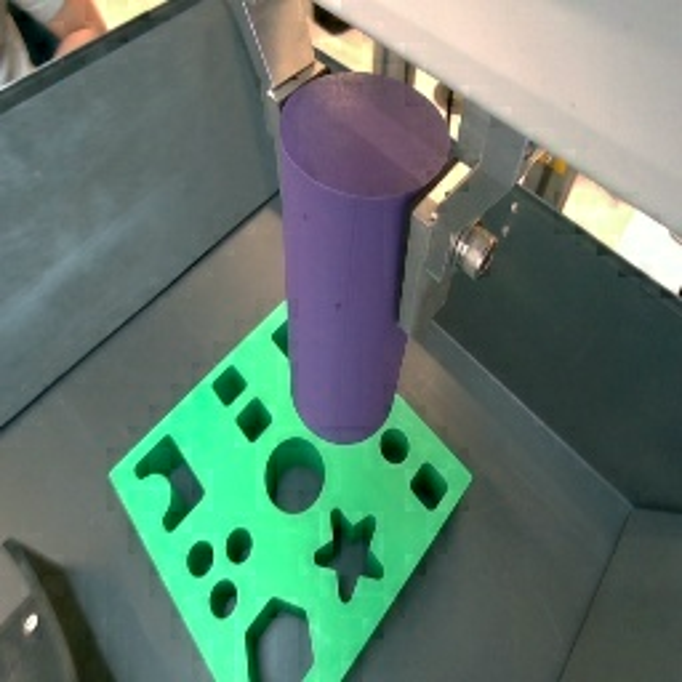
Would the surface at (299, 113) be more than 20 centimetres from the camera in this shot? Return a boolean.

False

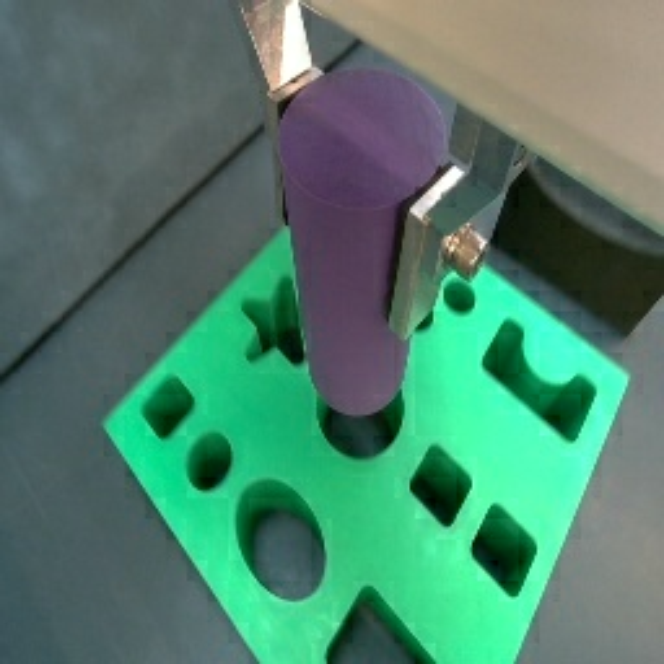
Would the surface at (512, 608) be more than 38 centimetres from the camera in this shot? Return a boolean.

False

